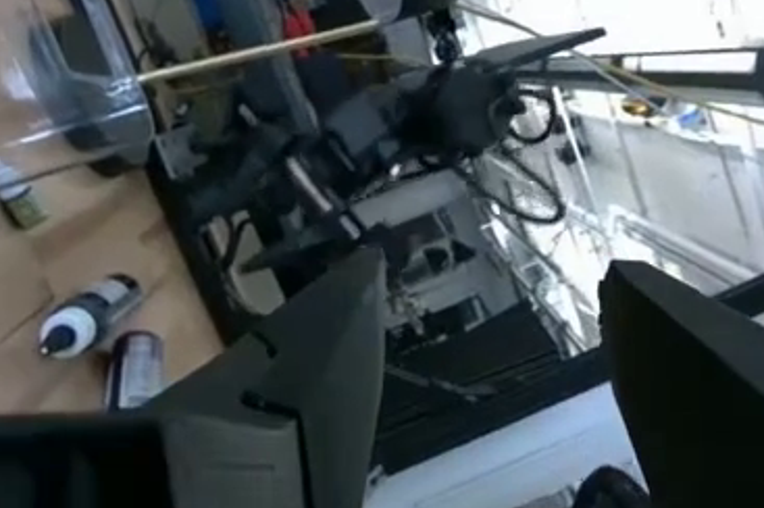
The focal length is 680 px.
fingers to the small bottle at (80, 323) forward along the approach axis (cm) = 25.9
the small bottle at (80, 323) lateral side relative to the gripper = left
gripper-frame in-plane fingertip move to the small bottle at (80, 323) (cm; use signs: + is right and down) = [-23.4, 18.0]
